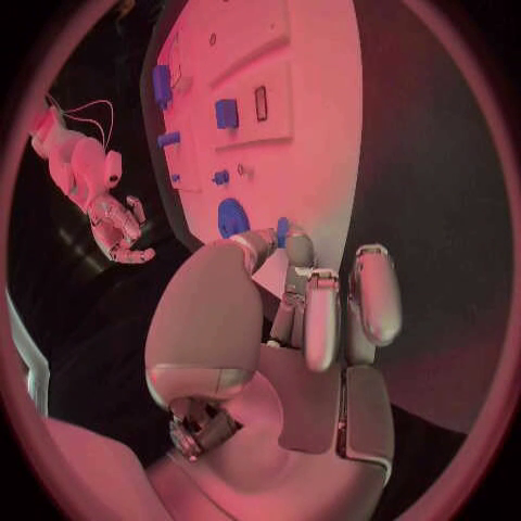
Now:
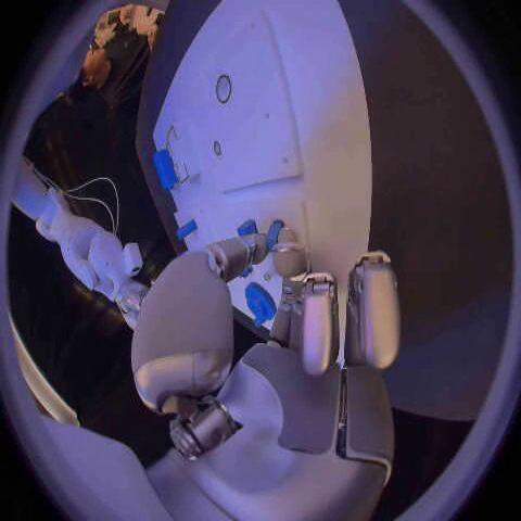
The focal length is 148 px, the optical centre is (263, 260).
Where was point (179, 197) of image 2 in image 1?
[170, 114]
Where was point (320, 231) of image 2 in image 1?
[306, 98]
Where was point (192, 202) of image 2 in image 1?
[181, 114]
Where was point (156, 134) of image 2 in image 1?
[161, 55]
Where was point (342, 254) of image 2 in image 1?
[332, 124]
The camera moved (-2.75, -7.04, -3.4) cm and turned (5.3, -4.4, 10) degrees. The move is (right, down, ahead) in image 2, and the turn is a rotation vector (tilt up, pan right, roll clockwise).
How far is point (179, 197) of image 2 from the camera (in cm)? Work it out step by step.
In image 1: (170, 114)
Lens distortion: too large to triangulate
Depth ≈ 26.9 cm
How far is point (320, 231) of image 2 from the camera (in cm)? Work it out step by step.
In image 1: (306, 98)
Lens distortion: too large to triangulate
Depth ≈ 11.9 cm
